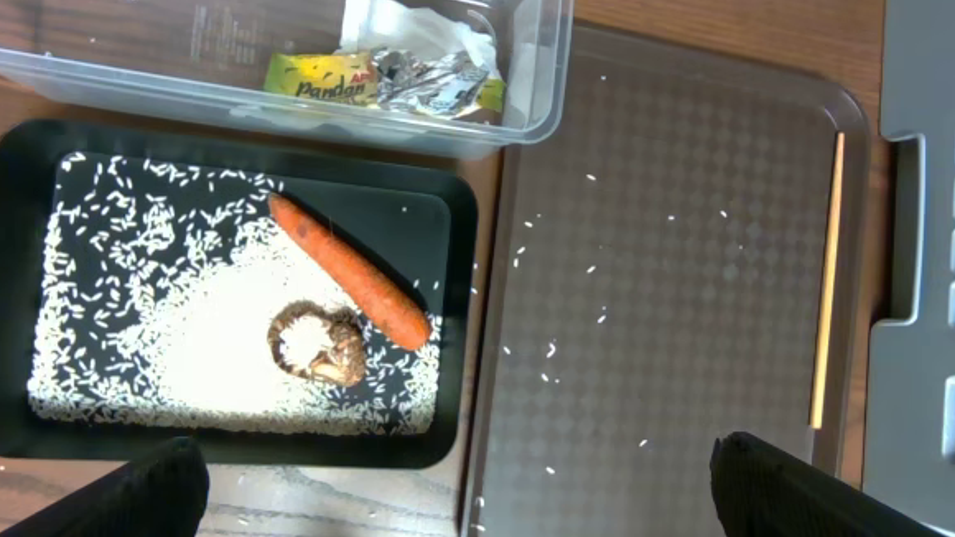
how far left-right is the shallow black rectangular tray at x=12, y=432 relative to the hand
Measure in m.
0.267 m left or so.
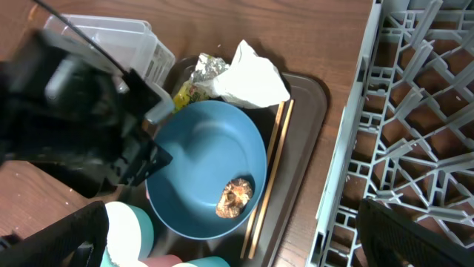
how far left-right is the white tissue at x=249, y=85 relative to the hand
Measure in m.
0.021 m right or so.
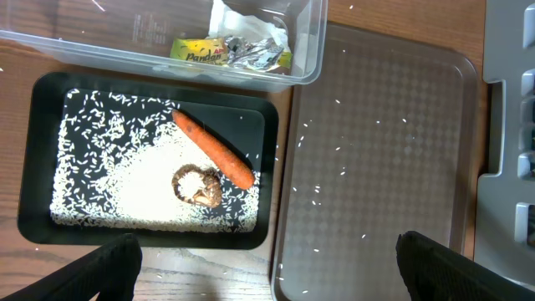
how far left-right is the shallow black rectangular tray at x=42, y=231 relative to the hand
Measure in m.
0.267 m left or so.
